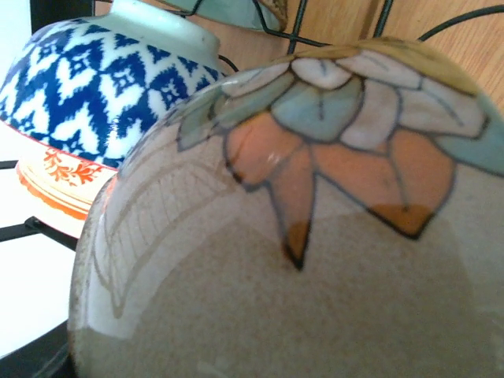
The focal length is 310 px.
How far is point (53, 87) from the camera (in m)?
0.101
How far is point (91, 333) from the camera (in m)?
0.061
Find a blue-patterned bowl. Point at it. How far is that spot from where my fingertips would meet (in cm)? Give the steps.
Where the fingertips would meet: at (251, 295), depth ~ 9.5 cm
Blue-patterned bowl: at (91, 80), depth ~ 10.0 cm
Forward = object depth - fingertip depth = 10.0 - 9.5 = 0.5 cm
Right of the fingertips ~ -5.2 cm
Down from the fingertips ~ -6.8 cm
Total distance = sqrt(forward**2 + right**2 + down**2) = sqrt(0.5**2 + (-5.2)**2 + (-6.8)**2) = 8.6 cm
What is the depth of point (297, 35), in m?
0.148
